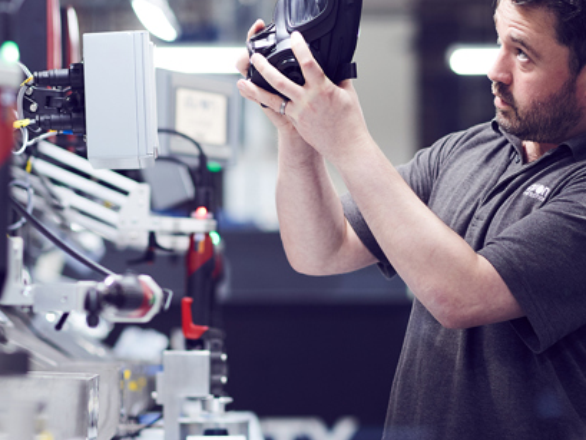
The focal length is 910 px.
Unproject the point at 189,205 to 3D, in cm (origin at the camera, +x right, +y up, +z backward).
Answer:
(-22, 3, -198)

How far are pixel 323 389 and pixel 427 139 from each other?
19.2 ft

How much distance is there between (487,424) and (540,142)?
46cm

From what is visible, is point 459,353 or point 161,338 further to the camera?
point 161,338

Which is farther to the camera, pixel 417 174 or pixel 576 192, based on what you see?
pixel 417 174

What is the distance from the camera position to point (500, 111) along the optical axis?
146 centimetres

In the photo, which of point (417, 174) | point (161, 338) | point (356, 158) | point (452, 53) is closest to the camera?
point (356, 158)

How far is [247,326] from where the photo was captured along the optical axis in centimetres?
310

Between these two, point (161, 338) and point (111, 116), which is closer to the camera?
point (111, 116)

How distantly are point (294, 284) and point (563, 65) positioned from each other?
2065 mm

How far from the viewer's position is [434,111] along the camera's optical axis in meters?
8.84

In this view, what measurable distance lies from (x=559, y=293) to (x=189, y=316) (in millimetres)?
708

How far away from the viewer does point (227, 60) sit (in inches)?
224

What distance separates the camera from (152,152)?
1.31 metres

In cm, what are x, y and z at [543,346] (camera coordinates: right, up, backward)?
(34, -17, -127)

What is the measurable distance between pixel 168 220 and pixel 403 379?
1.75 feet

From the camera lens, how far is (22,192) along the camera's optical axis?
1718 mm

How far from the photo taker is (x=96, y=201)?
6.11 ft

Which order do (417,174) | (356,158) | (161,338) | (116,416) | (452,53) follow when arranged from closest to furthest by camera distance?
1. (356,158)
2. (116,416)
3. (417,174)
4. (161,338)
5. (452,53)

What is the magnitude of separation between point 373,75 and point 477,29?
1131 millimetres

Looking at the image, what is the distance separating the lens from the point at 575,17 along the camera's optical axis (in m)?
1.39

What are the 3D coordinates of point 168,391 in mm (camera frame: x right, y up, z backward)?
(-218, -300, -1609)

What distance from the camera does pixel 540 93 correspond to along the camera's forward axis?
1.41 metres
